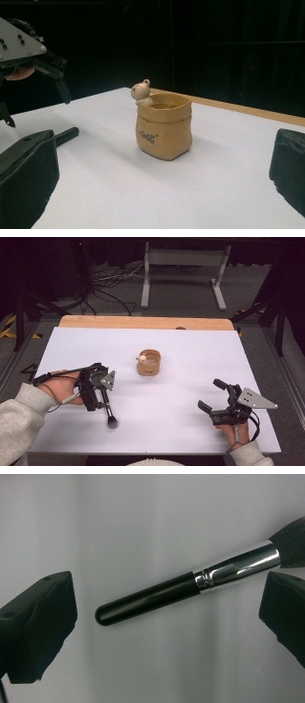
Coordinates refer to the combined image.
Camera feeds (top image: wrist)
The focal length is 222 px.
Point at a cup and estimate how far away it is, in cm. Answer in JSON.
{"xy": [164, 126], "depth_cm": 29.0}
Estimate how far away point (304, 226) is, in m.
0.193
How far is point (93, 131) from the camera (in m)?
0.427
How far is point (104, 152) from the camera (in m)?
0.349
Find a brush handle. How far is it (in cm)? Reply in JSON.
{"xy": [66, 135], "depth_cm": 39.3}
